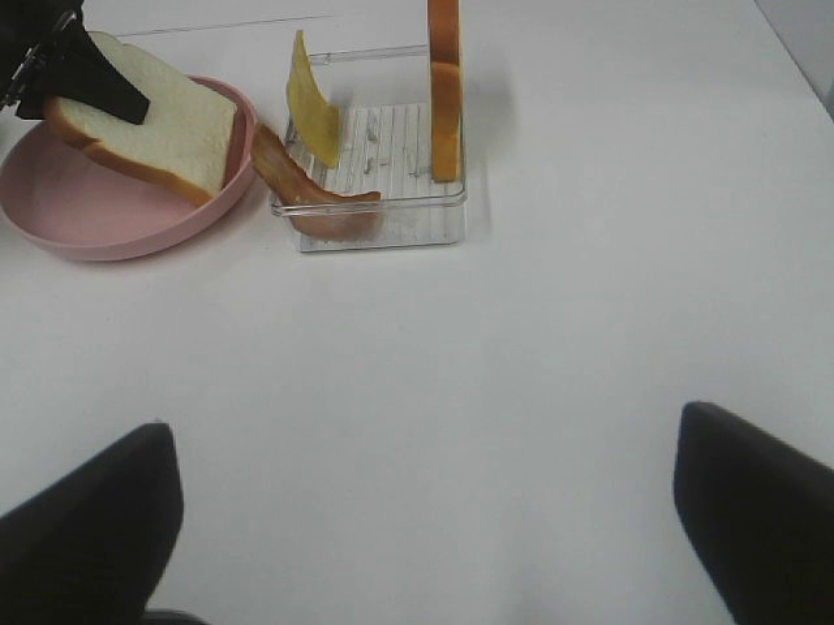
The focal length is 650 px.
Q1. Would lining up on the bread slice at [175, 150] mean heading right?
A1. no

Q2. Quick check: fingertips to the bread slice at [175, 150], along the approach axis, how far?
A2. about 40.1cm

